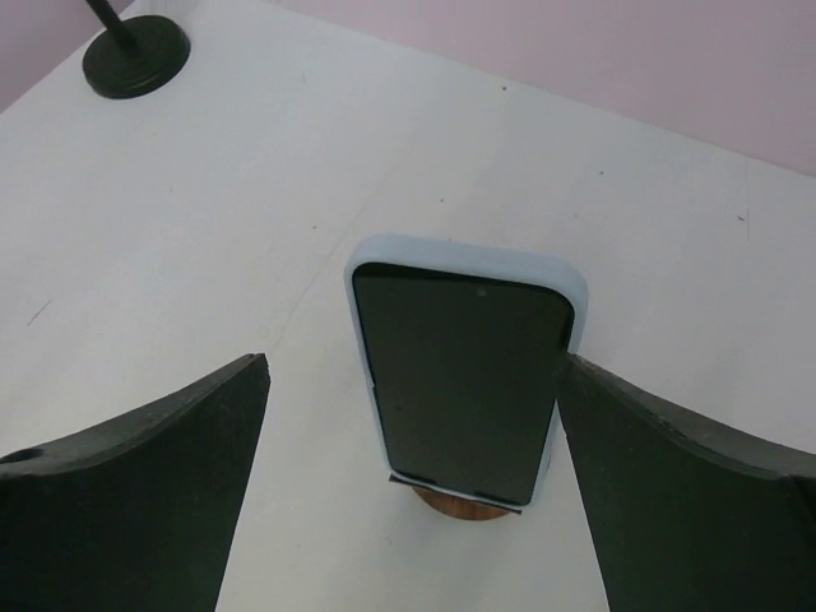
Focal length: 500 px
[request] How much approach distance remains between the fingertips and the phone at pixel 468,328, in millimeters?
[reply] 18 mm
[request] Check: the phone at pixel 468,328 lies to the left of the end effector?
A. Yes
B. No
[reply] B
